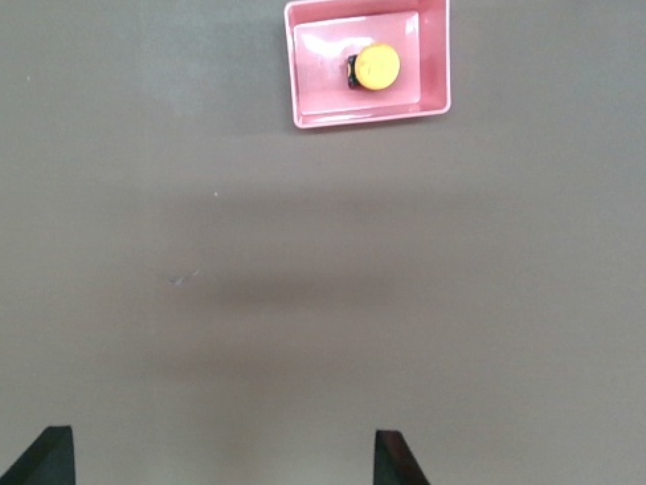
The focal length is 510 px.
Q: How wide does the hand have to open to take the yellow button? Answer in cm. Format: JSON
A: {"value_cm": 4.0}
